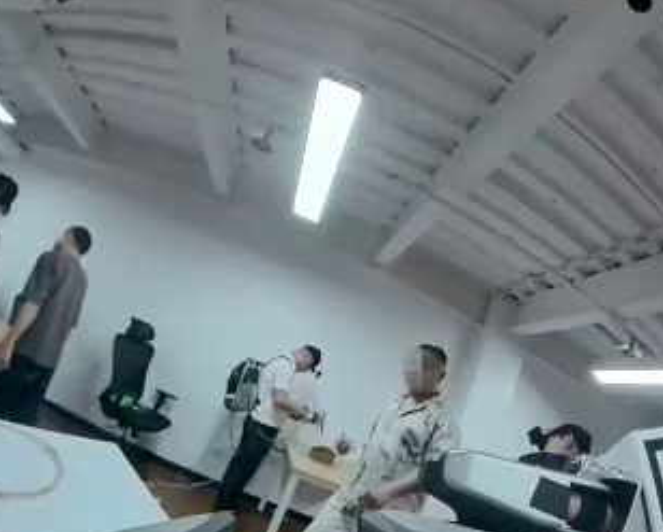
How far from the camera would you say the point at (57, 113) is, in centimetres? 258.7
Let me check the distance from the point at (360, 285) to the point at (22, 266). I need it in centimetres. 358.0
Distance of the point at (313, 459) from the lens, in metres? 2.192
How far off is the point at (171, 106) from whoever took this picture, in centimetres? 273.5
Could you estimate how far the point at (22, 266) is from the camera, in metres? 2.645
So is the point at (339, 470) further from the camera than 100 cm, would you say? yes
